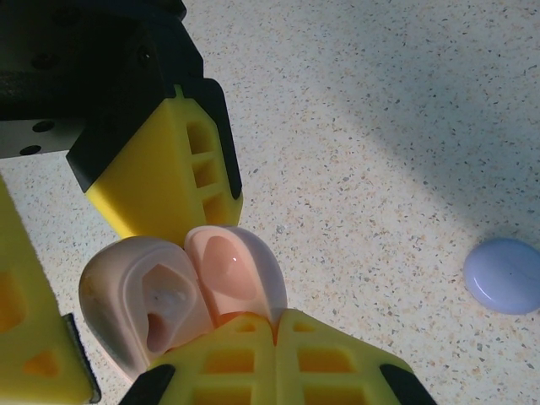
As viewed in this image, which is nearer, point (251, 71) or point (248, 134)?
point (248, 134)

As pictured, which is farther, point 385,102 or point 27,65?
point 385,102

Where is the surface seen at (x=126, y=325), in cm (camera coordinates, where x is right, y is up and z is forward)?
(-3.5, -2.8, 7.8)

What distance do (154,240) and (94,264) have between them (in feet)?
0.051

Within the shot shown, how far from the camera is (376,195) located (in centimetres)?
27.2

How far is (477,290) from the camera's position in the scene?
215 millimetres

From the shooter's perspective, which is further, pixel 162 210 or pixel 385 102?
pixel 385 102

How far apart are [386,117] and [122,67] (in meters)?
0.241

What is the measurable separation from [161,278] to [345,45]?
31.5cm

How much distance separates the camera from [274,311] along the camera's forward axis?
8.4 cm

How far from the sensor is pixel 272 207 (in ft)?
0.980

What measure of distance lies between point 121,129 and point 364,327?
0.708 ft

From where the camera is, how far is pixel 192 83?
4.27 inches

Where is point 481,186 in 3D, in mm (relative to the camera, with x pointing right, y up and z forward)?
(159, 15, 248)

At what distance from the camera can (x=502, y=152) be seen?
0.250 m

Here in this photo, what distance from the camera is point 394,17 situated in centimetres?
31.8

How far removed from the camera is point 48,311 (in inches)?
2.46

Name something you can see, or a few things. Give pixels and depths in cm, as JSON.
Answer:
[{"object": "open pink charging case", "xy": [232, 270], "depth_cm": 9.2}, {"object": "table", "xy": [396, 110], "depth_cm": 28.8}]
